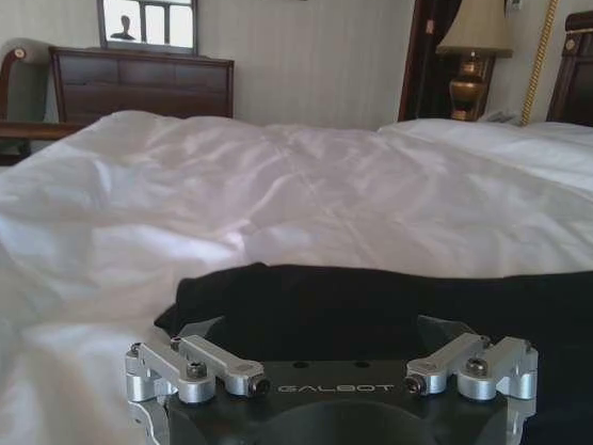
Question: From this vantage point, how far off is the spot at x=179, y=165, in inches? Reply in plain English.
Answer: 30.5 in.

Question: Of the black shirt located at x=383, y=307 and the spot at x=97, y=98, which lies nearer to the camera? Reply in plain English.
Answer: Looks like the black shirt located at x=383, y=307.

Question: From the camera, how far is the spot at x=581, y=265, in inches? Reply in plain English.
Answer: The depth is 20.2 in.

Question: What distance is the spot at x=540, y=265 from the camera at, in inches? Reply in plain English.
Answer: 19.7 in, roughly.

